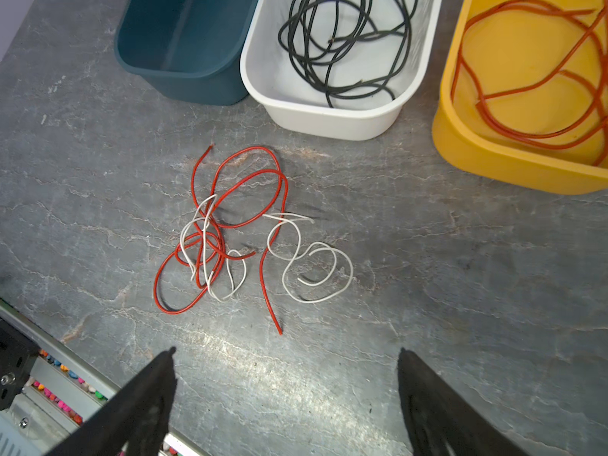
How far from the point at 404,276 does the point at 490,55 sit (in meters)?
0.223

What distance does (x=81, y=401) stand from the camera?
27.2 cm

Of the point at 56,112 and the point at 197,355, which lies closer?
the point at 197,355

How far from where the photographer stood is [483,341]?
0.228 metres

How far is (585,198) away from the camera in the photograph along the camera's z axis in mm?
234

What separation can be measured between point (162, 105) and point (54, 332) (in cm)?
29.5

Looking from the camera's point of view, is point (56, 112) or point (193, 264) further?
point (56, 112)

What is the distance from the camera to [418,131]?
264mm

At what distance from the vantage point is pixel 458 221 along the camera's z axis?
0.805 ft

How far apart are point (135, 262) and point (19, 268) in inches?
7.14

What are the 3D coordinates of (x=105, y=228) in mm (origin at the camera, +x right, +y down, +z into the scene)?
(-250, 0, 304)

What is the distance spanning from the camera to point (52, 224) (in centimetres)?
31.8

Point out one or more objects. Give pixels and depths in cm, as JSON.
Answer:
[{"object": "table", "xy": [469, 276], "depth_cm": 23.7}]

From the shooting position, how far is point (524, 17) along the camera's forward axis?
0.864ft

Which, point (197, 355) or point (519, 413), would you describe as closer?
point (519, 413)

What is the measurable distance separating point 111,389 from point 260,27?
391mm

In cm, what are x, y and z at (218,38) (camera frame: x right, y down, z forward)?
(-11.3, -23.3, 32.1)

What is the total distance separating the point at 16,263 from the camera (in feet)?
1.038
